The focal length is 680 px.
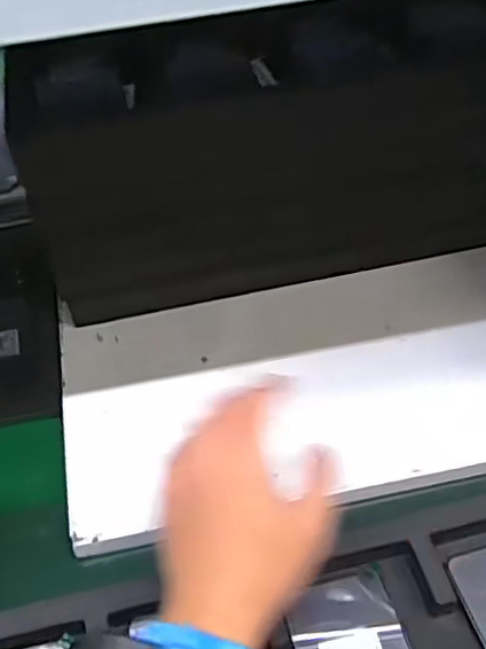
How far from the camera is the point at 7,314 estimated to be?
69.1cm

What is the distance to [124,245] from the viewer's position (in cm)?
65.8

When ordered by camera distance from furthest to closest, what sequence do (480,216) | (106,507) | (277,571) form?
(480,216) > (106,507) > (277,571)

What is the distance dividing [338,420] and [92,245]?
28.1cm

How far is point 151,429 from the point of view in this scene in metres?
0.57

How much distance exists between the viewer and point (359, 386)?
1.925 feet

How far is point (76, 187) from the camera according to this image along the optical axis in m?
0.63

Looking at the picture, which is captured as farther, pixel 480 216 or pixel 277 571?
pixel 480 216

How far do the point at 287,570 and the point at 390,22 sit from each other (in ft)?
1.68

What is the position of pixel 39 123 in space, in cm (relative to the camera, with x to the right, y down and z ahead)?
(-17.7, -17.1, 61.5)

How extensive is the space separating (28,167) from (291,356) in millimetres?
284

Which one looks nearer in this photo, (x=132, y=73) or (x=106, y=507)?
(x=106, y=507)

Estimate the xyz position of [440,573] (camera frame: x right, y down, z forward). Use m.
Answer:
(0.140, 0.177, 0.462)

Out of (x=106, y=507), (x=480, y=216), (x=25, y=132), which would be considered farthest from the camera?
(x=480, y=216)

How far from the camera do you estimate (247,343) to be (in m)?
0.64

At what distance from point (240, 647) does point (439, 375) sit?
1.154 ft

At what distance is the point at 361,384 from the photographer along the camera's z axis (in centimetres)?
58.8

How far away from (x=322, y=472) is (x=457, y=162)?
1.278 ft

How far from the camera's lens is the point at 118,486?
0.53m

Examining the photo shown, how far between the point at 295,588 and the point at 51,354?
372 mm

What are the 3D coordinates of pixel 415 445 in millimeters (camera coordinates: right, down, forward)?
(141, 101, 549)

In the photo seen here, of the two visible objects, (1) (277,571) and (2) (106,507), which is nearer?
(1) (277,571)

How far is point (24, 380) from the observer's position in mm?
617
